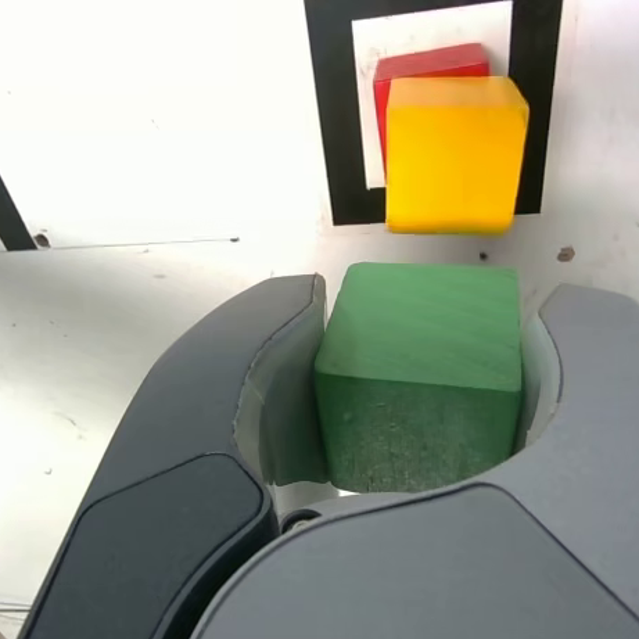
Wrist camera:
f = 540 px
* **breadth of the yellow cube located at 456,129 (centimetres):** 3.9
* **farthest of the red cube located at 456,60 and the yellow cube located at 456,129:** red cube
